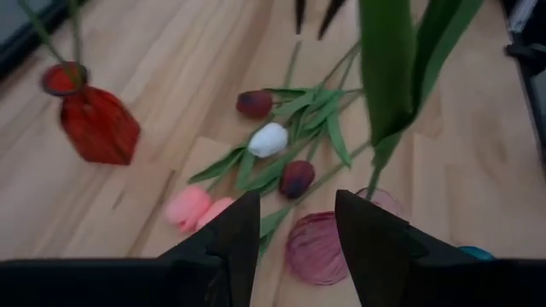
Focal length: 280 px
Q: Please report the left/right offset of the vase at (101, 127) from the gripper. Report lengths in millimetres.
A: left by 176 mm
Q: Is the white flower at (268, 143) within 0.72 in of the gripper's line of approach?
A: no
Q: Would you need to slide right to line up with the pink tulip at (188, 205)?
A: no
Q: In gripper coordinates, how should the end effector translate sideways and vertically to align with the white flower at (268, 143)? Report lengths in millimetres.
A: left by 18 mm, then down by 38 mm
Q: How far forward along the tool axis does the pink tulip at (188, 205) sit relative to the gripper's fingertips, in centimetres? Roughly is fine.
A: 15 cm
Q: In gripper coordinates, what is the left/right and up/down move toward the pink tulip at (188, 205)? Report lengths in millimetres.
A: left by 98 mm, then down by 88 mm
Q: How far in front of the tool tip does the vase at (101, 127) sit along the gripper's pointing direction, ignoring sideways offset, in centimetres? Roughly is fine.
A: 16 cm
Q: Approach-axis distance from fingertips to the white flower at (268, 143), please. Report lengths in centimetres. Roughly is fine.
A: 20 cm
